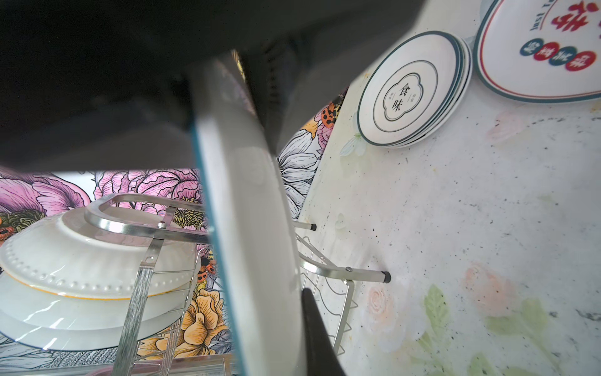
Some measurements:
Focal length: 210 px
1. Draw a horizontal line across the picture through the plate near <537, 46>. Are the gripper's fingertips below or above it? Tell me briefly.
The gripper's fingertips appear below the plate near <537, 46> in the picture.
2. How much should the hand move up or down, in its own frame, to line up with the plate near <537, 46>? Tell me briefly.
It's 0.11 m up in the gripper's frame.
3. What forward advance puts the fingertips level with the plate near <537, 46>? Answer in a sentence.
Measured along the approach axis, the fingertips are short of the plate near <537, 46> by 0.21 m.
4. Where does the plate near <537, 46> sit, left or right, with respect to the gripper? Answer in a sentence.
Relative to my fingers, the plate near <537, 46> is on my right.
